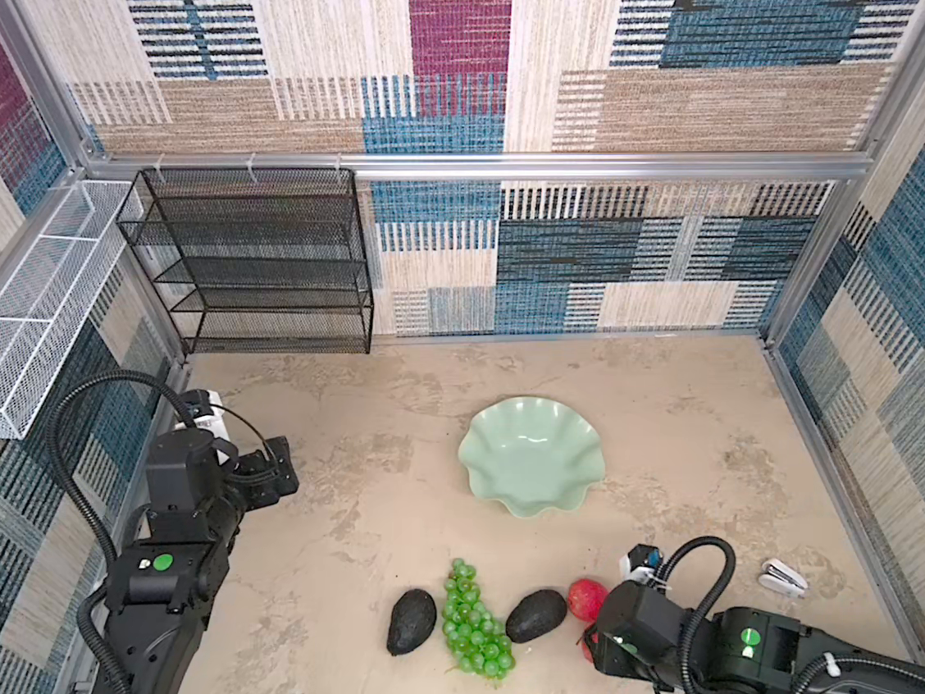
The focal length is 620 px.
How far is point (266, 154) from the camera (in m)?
0.962
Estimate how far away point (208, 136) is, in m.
0.939
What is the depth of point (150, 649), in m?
0.473
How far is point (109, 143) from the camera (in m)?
0.944
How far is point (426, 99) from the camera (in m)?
0.903
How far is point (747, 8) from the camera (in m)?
0.816
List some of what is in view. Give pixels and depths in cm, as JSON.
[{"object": "black wire shelf rack", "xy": [243, 260], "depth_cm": 112.5}]
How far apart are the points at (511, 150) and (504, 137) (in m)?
0.024
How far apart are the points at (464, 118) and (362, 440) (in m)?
0.544
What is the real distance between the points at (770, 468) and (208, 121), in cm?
103.6
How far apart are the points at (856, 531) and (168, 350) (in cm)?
128.3
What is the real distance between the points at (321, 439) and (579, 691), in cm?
57.8
